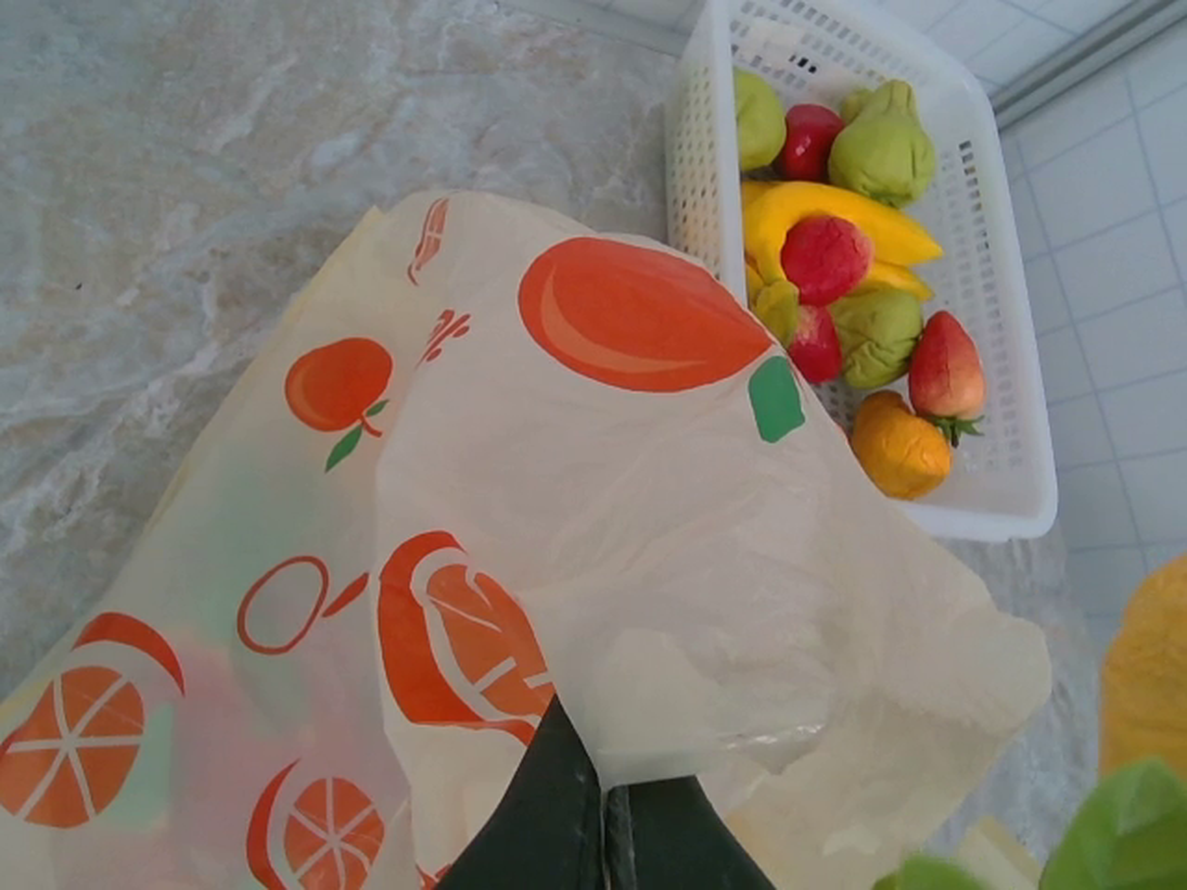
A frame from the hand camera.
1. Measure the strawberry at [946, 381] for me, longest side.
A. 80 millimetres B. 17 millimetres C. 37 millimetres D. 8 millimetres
A
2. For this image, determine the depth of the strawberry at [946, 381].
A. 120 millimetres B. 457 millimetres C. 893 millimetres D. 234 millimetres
B
